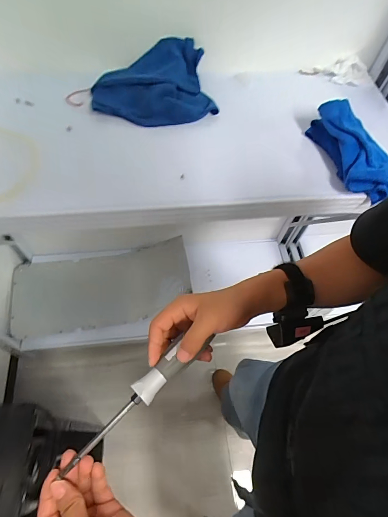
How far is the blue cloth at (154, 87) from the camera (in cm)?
64.7
